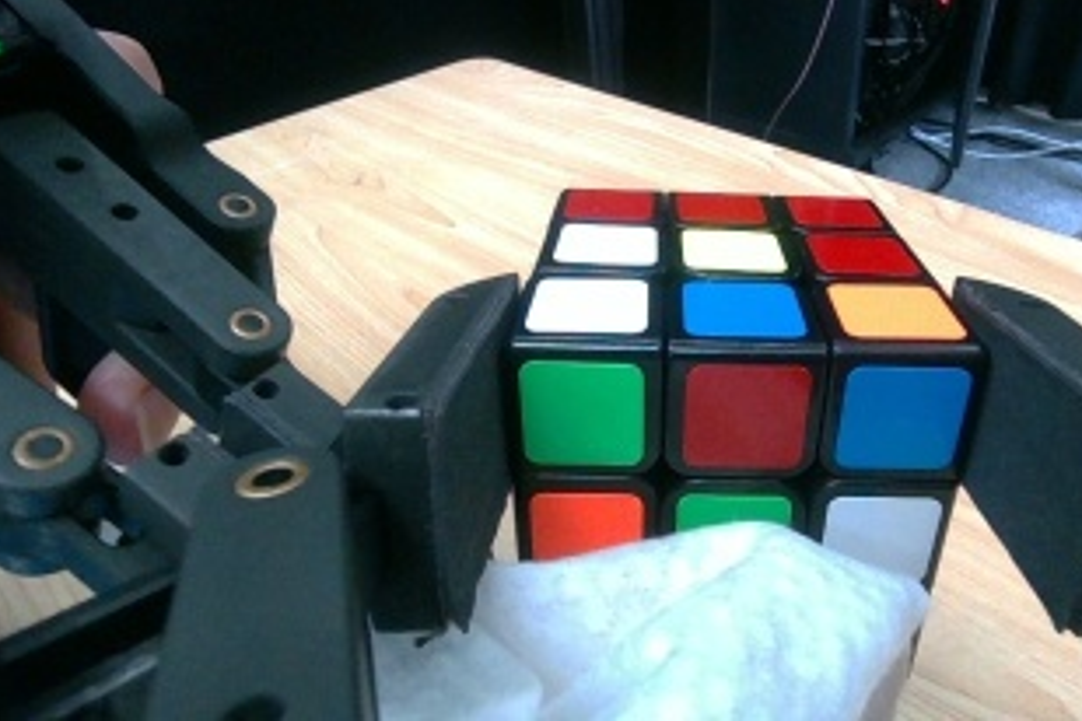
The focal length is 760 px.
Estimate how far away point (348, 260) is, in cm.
39.3
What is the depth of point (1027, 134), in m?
1.85
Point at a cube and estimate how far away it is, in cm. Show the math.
Location: (740, 355)
Edges: (508, 365), (979, 397)
Size in pixels = sqrt((979 - 508)**2 + (397 - 365)**2) = 472 px
Physical size ~ 4.9 cm
Depth = focal length * physical size / size in pixels = 760 * 4.9 / 472 = 7.9 cm
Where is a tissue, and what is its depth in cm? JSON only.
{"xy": [705, 617], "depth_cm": 8.0}
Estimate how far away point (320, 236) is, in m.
0.41
